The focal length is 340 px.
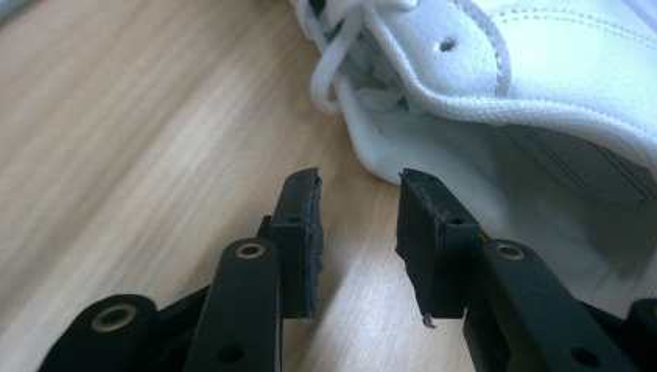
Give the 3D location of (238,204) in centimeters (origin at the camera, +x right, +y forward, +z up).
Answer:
(-3.5, 13.2, -0.7)

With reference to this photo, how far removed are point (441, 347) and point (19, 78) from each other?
193 mm

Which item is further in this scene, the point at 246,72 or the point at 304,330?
the point at 246,72

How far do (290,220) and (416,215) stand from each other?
32 mm

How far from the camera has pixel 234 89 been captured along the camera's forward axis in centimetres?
15.2

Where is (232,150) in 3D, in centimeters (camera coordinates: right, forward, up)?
(-4.0, 14.0, 1.5)

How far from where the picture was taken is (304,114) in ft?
0.512

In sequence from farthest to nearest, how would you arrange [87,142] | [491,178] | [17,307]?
[491,178]
[87,142]
[17,307]

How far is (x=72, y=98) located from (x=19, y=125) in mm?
20

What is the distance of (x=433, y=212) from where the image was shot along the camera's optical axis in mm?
77

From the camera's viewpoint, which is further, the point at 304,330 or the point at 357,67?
the point at 357,67

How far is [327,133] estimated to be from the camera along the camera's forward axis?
0.155 metres

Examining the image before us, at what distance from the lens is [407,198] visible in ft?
0.307

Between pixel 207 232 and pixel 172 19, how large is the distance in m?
0.107

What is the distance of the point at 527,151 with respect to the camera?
0.519ft

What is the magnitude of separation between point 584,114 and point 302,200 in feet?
0.241

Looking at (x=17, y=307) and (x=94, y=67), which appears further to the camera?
(x=94, y=67)

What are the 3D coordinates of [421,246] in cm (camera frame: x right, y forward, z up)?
(2.2, 8.2, -1.5)

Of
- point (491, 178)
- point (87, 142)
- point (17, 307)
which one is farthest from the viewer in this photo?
point (491, 178)

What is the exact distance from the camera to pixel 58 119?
0.128 metres

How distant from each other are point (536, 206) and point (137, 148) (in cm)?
17.1

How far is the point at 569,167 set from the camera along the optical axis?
0.151 m

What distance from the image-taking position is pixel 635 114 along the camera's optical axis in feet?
0.272
